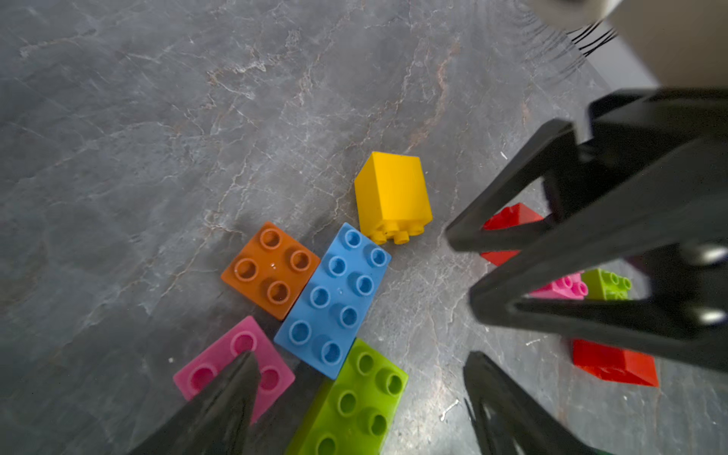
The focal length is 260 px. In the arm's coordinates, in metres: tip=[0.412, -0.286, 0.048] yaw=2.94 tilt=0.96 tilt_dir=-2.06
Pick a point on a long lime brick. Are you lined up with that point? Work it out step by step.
Long lime brick: at (354, 401)
Where the gripper would land if lowered vertically: (344, 370)
Gap right in the picture ≈ 0.005 m
Gap up in the picture ≈ -0.010 m
Picture right, in the arm's axes = (cos(yaw), sin(yaw)) = (cos(2.94), sin(2.94)) = (-0.980, 0.200)
Picture up, in the arm's axes = (-sin(yaw), cos(yaw)) = (-0.200, -0.980)
Move = gap right × picture right + gap up × picture up = 0.005 × (-0.980, 0.200) + (-0.010) × (-0.200, -0.980) = (-0.003, 0.011) m
New position = tip + move = (0.412, -0.286) + (-0.003, 0.011) = (0.409, -0.275) m
Length of the move = √((-0.003)² + 0.011²) = 0.011 m
Lined up (within 0.02 m)? 0.011 < 0.02, so yes
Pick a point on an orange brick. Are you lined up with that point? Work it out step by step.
Orange brick: at (271, 269)
Where the gripper would land if lowered vertically: (344, 370)
Gap right in the picture ≈ -0.035 m
Gap up in the picture ≈ 0.039 m
Picture right, in the arm's axes = (cos(yaw), sin(yaw)) = (cos(2.94), sin(2.94)) = (-0.980, 0.200)
Picture up, in the arm's axes = (-sin(yaw), cos(yaw)) = (-0.200, -0.980)
Move = gap right × picture right + gap up × picture up = -0.035 × (-0.980, 0.200) + 0.039 × (-0.200, -0.980) = (0.027, -0.045) m
New position = tip + move = (0.412, -0.286) + (0.027, -0.045) = (0.439, -0.331) m
Length of the move = √(0.027² + (-0.045)²) = 0.052 m
Lined up (within 0.02 m)? 0.052 ≥ 0.02, so no
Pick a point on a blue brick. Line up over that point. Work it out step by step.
Blue brick: at (334, 299)
Where the gripper would land if lowered vertically: (344, 370)
Gap right in the picture ≈ -0.006 m
Gap up in the picture ≈ 0.028 m
Picture right, in the arm's axes = (cos(yaw), sin(yaw)) = (cos(2.94), sin(2.94)) = (-0.980, 0.200)
Picture up, in the arm's axes = (-sin(yaw), cos(yaw)) = (-0.200, -0.980)
Move = gap right × picture right + gap up × picture up = -0.006 × (-0.980, 0.200) + 0.028 × (-0.200, -0.980) = (0.000, -0.029) m
New position = tip + move = (0.412, -0.286) + (0.000, -0.029) = (0.412, -0.315) m
Length of the move = √(0.000² + (-0.029)²) = 0.029 m
Lined up before moving (within 0.02 m)? 0.029 ≥ 0.02, so no
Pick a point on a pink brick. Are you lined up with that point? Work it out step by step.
Pink brick: at (240, 341)
Where the gripper would land if lowered vertically: (344, 370)
Gap right in the picture ≈ -0.044 m
Gap up in the picture ≈ 0.010 m
Picture right, in the arm's axes = (cos(yaw), sin(yaw)) = (cos(2.94), sin(2.94)) = (-0.980, 0.200)
Picture up, in the arm's axes = (-sin(yaw), cos(yaw)) = (-0.200, -0.980)
Move = gap right × picture right + gap up × picture up = -0.044 × (-0.980, 0.200) + 0.010 × (-0.200, -0.980) = (0.041, -0.019) m
New position = tip + move = (0.412, -0.286) + (0.041, -0.019) = (0.453, -0.305) m
Length of the move = √(0.041² + (-0.019)²) = 0.045 m
Lined up (within 0.02 m)? 0.045 ≥ 0.02, so no
